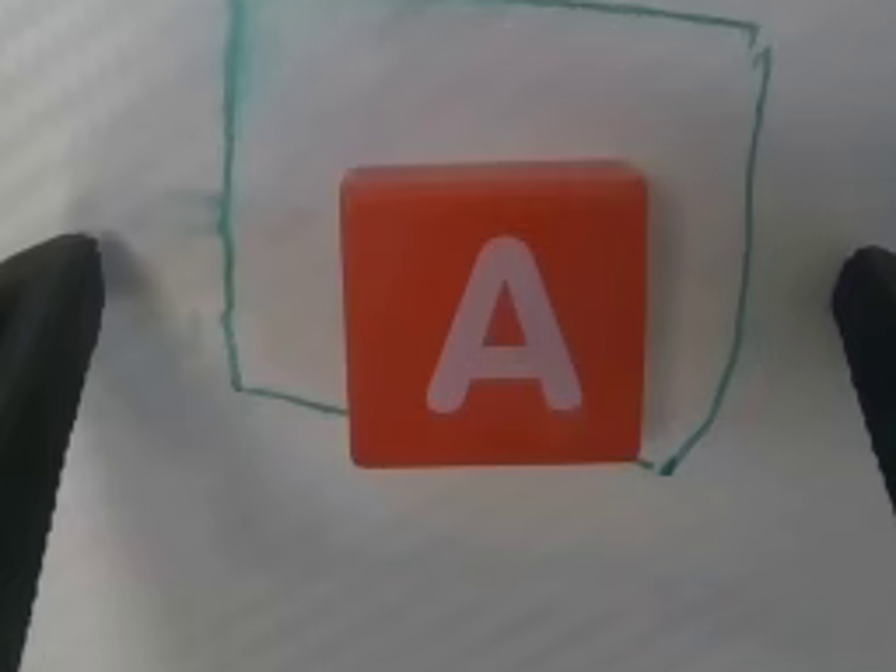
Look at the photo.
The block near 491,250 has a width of 2.9 centimetres.
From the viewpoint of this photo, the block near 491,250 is 11.0 centimetres away.
